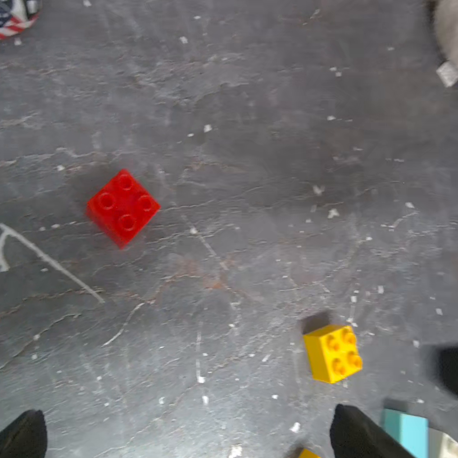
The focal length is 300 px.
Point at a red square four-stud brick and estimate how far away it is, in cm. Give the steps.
Location: (124, 207)
Edges: (102, 188), (142, 228)
Size in pixels = sqrt((142 - 102)**2 + (228 - 188)**2) = 57 px
Physical size ~ 3.1 cm
Distance from the camera = focal length * physical size / size in pixels = 300 * 3.1 / 57 = 16.3 cm
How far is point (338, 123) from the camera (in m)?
0.292
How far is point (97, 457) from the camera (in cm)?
16.8
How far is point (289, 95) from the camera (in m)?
0.272
